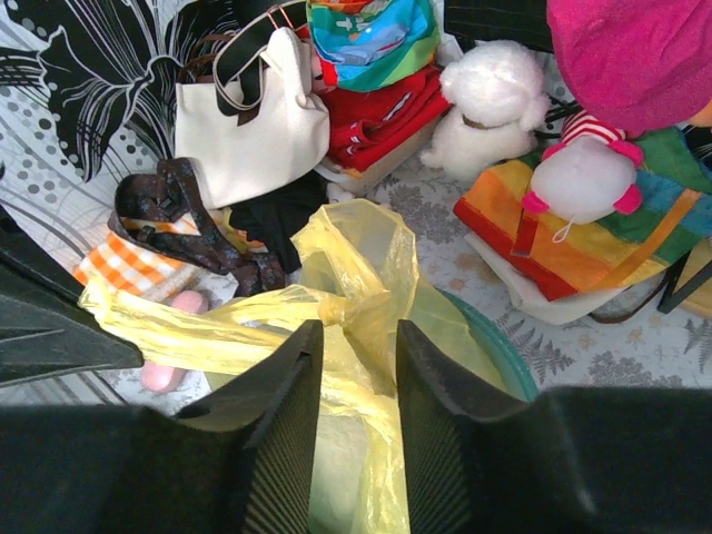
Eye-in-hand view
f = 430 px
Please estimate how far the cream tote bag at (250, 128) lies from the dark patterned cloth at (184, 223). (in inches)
About 7.3 inches
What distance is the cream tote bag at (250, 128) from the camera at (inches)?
About 26.7 inches
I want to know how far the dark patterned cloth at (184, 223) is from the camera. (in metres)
About 0.698 metres
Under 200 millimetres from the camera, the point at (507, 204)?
No
